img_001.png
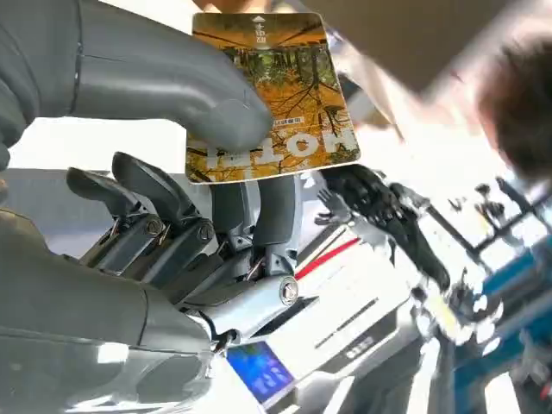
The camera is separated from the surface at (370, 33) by 0.31 m.
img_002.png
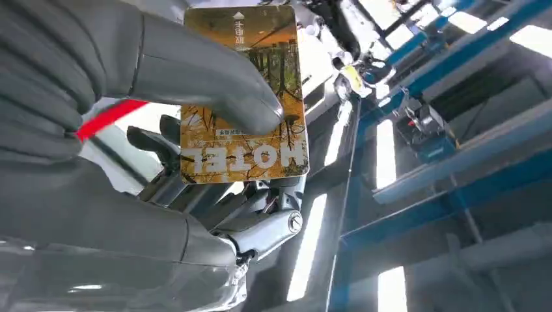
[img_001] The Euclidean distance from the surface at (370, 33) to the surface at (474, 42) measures 0.08 m.
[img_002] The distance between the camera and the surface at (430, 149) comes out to 2.19 m.
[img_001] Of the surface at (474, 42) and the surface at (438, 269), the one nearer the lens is the surface at (474, 42).
